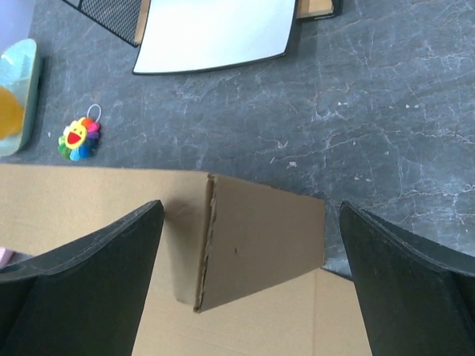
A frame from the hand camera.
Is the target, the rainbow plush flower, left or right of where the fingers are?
Left

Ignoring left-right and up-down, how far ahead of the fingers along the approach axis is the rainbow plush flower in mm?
249 millimeters

